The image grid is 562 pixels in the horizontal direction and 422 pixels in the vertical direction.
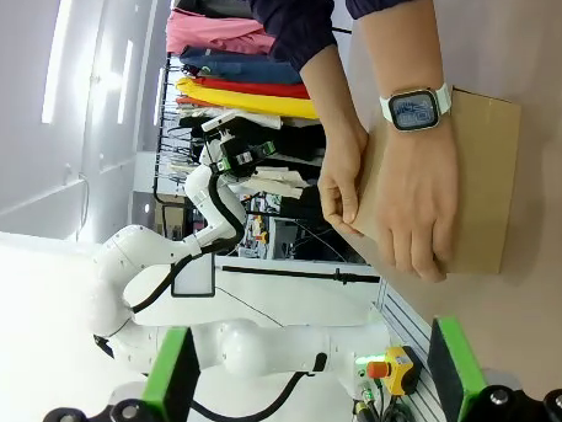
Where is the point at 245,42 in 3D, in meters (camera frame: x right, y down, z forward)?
(-0.181, -0.825, 2.077)

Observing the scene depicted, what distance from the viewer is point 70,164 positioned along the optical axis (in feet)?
12.482

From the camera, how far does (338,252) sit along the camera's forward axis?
3.451 metres

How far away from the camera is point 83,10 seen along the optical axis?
3.433 metres

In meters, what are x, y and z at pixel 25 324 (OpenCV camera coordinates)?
(-1.184, 0.521, 1.778)

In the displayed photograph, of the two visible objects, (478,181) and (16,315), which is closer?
(478,181)

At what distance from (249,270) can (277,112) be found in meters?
0.921

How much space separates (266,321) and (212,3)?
5.231 ft

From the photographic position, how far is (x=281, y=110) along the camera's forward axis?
1.980 m

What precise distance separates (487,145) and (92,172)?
4696 millimetres

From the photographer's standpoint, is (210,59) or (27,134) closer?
(210,59)

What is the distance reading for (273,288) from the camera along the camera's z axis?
1309 millimetres

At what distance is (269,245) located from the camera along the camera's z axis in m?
3.293

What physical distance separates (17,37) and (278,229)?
91.78 inches

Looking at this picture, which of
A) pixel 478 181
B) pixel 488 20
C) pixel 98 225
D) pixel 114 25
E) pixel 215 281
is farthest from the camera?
pixel 98 225

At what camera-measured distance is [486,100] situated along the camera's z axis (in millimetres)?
389

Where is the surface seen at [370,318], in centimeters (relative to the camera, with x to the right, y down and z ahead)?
(22.6, 27.3, 109.5)

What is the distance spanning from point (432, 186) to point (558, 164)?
123mm

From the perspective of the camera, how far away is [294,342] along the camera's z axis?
941 millimetres

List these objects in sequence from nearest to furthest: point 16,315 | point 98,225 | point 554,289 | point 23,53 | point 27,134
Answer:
point 554,289 → point 16,315 → point 23,53 → point 27,134 → point 98,225

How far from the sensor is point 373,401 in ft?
3.131

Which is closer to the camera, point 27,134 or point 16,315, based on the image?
point 16,315

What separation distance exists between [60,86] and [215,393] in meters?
2.913
